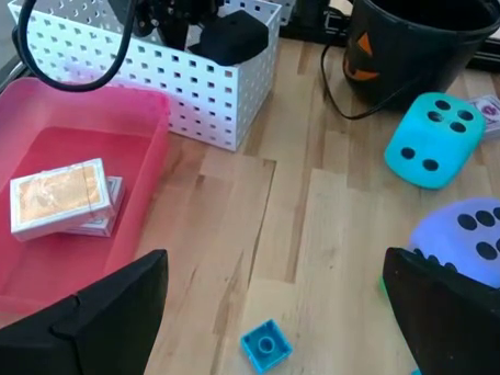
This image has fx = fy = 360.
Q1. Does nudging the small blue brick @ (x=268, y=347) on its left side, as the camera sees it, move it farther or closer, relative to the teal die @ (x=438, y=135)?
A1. Closer.

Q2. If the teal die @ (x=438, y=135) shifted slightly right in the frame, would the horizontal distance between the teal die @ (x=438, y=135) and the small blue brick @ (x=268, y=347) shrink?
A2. No.

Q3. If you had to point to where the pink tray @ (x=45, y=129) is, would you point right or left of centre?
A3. Left.

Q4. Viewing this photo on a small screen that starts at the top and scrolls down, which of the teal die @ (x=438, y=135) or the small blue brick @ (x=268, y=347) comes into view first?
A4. The teal die.

